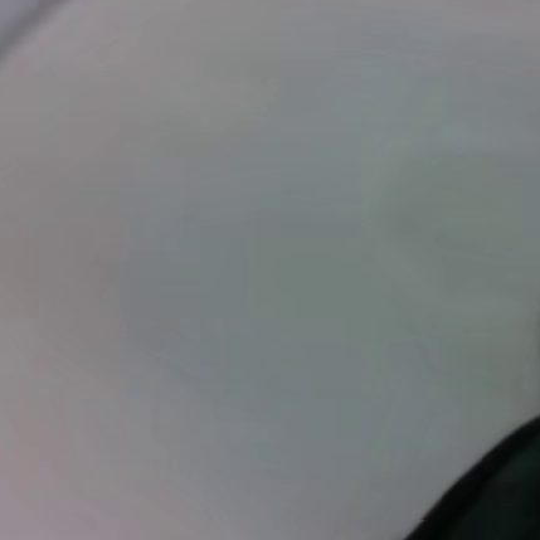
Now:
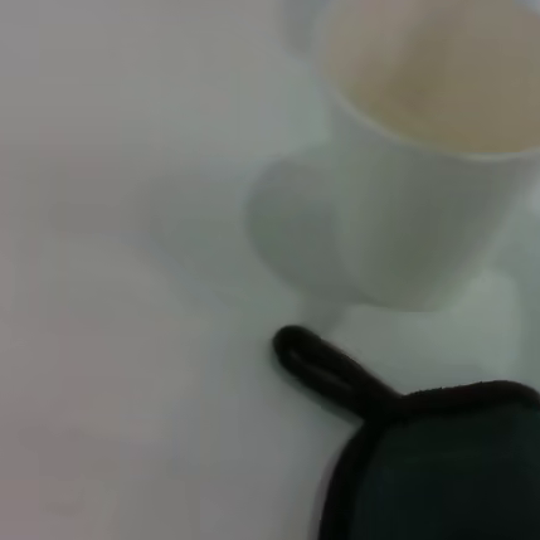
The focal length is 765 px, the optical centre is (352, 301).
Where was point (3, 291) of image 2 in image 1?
[504, 176]
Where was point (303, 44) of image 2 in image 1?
out of view
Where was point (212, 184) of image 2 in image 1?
out of view
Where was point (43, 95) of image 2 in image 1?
[526, 21]
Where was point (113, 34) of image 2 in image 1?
out of view
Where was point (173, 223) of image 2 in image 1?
out of view
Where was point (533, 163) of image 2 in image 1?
out of view
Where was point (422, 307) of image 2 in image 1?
out of view
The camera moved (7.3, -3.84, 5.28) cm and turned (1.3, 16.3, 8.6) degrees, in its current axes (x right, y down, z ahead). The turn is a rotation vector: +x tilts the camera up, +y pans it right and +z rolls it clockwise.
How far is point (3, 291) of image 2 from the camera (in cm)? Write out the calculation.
In image 1: (504, 176)
Lens distortion: small
With the camera's turn undone = (504, 176) rotated by (-1.3, -16.3, -8.6) degrees = (266, 190)
Disparity in x = 266 - 3 = 263 px
Pixels from centre = 266 - 352 = -86 px
Depth = (focal length * move right - pixels from centre * move ahead) / disparity = (765 * 7.3 - (-86) * 5.28) / 263 = (5584.5 - (-454.08)) / 263 = 6038.58 / 263 = 23.0 cm
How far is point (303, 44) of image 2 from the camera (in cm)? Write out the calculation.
In image 1: out of view, so can't triangulate
Depth by eye ≈ 31.5 cm
